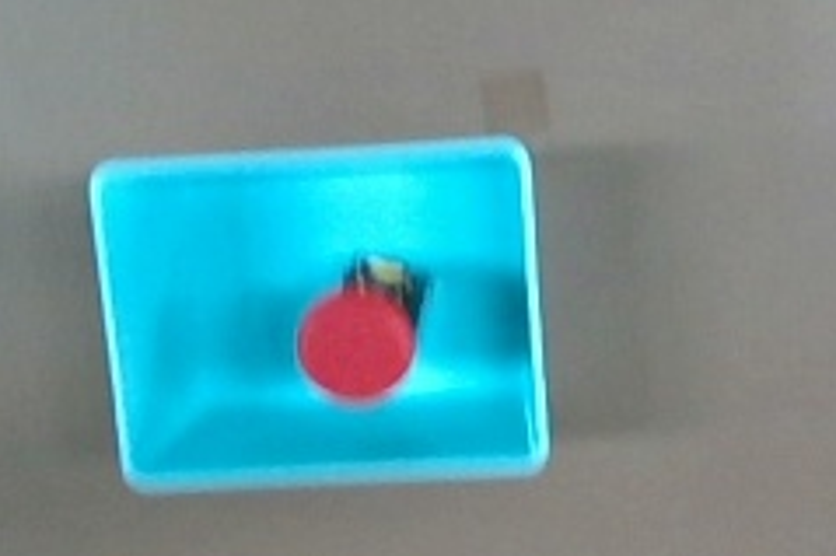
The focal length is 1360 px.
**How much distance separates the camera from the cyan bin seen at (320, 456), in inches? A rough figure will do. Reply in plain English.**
The cyan bin seen at (320, 456) lies at roughly 18 inches from the camera.

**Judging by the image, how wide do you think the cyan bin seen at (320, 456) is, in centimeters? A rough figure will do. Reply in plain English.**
For the cyan bin seen at (320, 456), the width is 16 centimeters.

